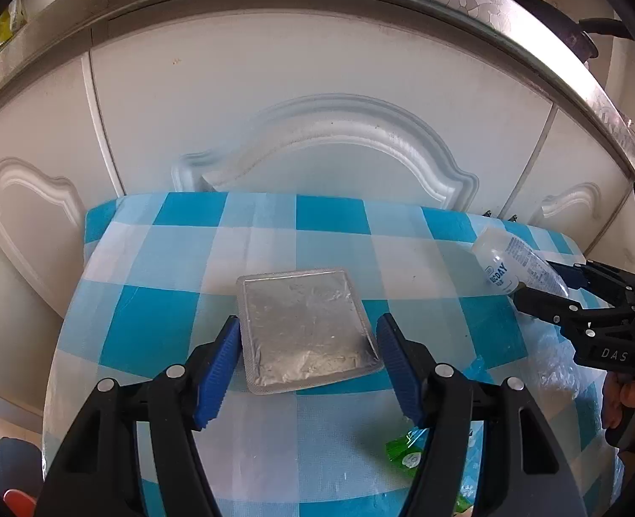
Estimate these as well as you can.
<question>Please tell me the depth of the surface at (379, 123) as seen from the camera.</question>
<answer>about 171 mm</answer>
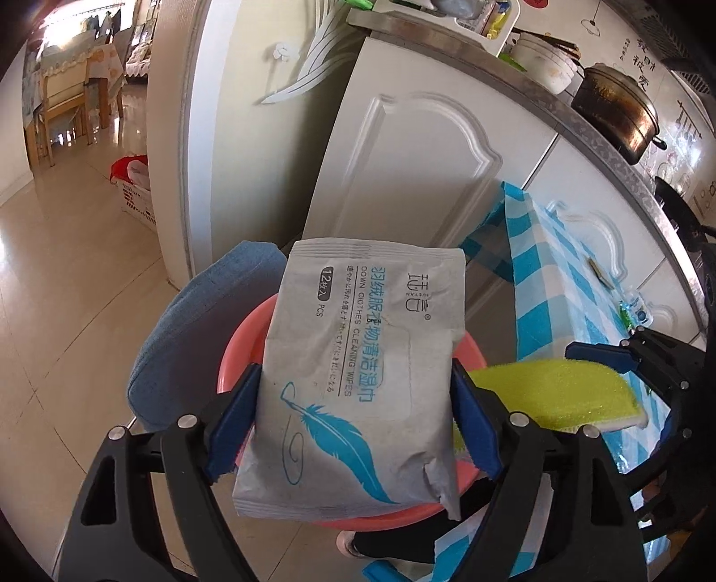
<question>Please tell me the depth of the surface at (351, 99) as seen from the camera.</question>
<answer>about 451 mm</answer>
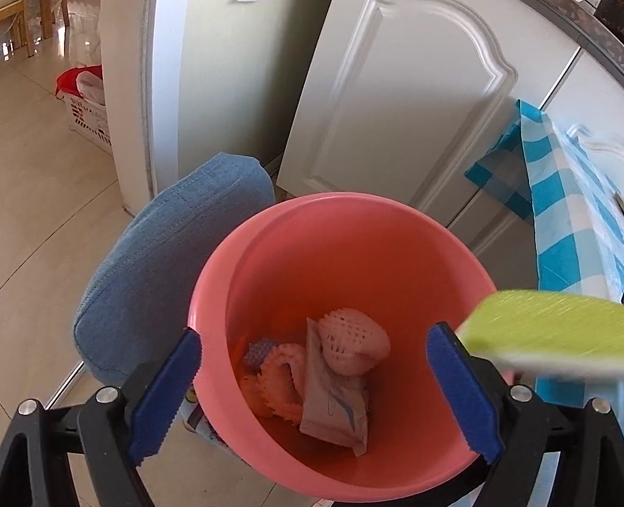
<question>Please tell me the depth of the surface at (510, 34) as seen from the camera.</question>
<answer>about 324 mm</answer>
